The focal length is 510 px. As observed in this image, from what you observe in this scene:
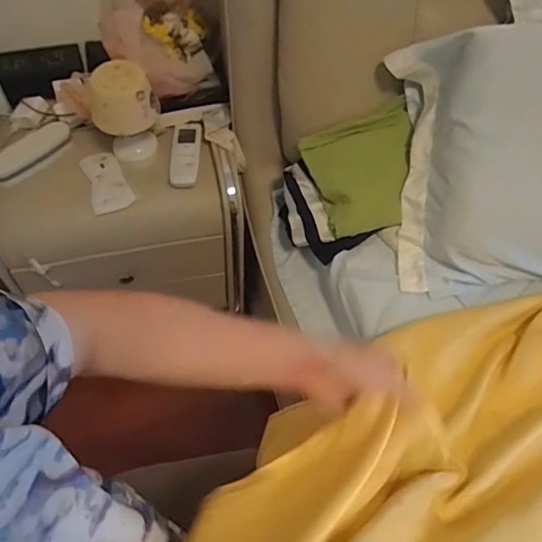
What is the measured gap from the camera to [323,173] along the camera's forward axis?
2.838 ft

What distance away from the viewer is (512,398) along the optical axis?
0.676 metres

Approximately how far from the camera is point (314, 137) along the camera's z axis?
0.862 m

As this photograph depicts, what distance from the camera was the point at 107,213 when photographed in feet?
2.951

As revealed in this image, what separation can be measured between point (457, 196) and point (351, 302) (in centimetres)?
23.0

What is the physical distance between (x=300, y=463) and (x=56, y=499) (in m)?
0.205

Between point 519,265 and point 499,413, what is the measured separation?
24.1 cm

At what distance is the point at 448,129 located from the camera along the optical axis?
0.758 metres

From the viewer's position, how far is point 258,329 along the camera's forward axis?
0.452 m

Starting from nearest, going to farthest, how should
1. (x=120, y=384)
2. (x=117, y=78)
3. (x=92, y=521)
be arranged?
(x=92, y=521) → (x=117, y=78) → (x=120, y=384)

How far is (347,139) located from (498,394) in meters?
0.453

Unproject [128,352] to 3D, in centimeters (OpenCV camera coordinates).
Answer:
(-11.9, 6.8, 42.0)

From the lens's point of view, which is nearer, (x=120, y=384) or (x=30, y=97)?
(x=30, y=97)

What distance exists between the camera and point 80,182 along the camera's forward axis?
916 millimetres

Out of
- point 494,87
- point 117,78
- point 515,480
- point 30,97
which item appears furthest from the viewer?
point 30,97

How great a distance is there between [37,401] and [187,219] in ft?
1.981

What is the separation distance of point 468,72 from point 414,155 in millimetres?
140

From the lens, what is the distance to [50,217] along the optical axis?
2.926 feet

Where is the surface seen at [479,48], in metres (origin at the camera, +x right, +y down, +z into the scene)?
(0.292, -0.315, 0.731)

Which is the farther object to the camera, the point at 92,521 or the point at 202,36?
the point at 202,36

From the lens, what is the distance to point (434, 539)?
466mm

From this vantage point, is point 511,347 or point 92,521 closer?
point 92,521

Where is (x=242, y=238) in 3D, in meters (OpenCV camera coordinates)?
(-0.057, -0.064, 0.995)
